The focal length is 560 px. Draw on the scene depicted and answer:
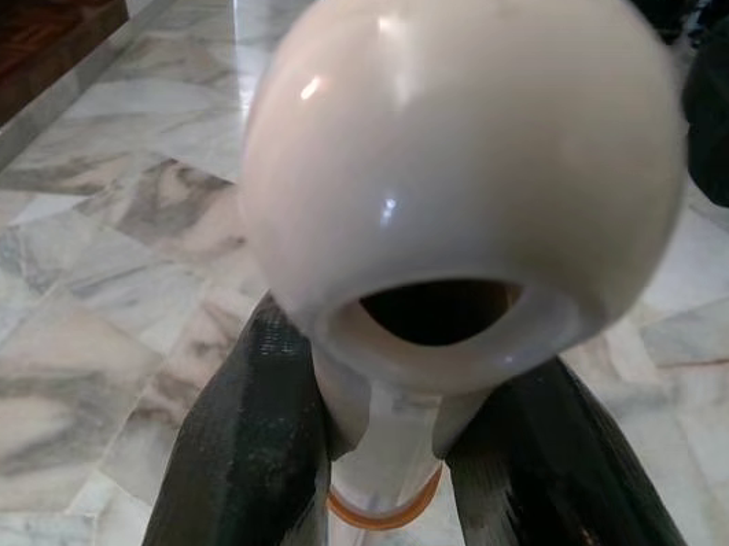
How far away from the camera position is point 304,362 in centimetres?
6.6

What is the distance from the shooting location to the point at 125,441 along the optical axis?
905 mm

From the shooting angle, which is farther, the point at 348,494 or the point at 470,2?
the point at 348,494

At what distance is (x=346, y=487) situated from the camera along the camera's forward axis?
9.9 centimetres

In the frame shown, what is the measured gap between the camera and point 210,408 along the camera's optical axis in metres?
0.06

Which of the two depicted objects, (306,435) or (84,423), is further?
(84,423)

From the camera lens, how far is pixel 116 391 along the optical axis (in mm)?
969

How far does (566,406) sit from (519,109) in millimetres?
36

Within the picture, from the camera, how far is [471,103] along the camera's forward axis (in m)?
0.06

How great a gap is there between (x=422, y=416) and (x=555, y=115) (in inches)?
1.44

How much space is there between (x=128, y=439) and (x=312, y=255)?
96.4 centimetres

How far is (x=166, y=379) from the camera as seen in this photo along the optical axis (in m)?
1.00

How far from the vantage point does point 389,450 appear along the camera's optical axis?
78 mm

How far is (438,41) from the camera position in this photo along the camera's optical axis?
0.06 meters

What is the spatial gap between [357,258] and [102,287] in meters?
1.22

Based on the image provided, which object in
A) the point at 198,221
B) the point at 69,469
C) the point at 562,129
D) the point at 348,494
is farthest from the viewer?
the point at 198,221

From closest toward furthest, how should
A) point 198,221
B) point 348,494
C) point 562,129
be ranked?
point 562,129 → point 348,494 → point 198,221

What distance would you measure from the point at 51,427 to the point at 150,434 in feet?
0.54

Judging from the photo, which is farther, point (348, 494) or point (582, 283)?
point (348, 494)

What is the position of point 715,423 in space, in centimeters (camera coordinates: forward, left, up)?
(101.3, -61.8, -26.4)

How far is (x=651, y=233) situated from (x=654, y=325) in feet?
4.13

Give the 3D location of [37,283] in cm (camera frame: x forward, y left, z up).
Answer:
(114.8, 68.4, -2.2)

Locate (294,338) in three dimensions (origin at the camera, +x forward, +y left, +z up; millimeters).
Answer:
(68, 8, -8)
